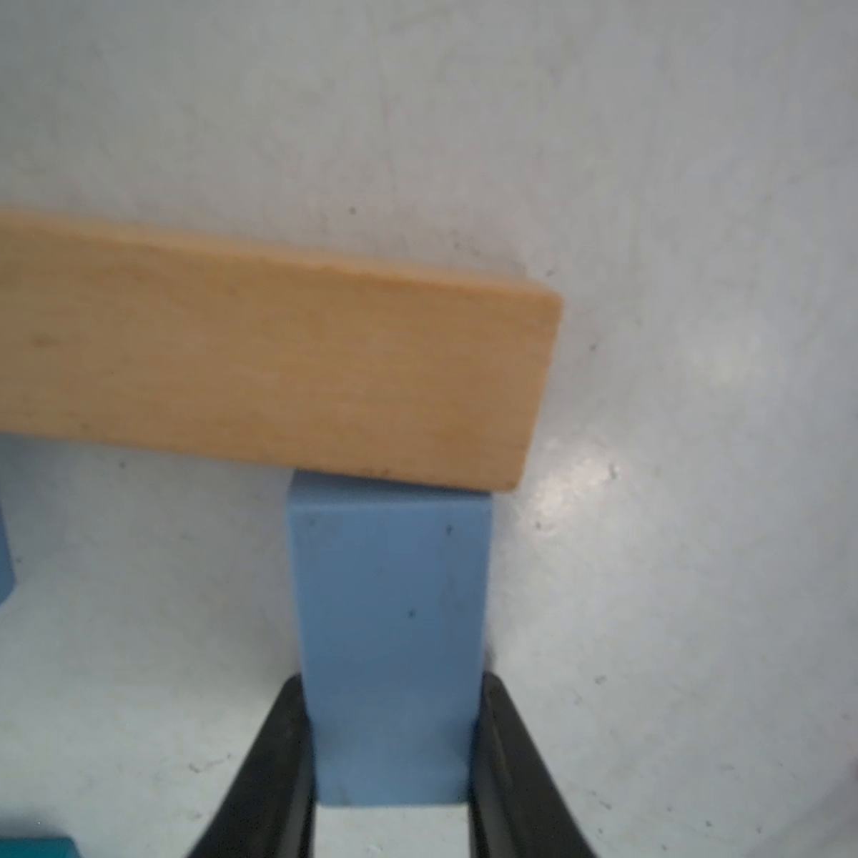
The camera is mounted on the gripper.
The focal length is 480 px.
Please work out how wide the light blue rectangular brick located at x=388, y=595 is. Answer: 28mm
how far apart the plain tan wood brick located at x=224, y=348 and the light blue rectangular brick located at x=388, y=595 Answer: 38mm
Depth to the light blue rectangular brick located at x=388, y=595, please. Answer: 69mm
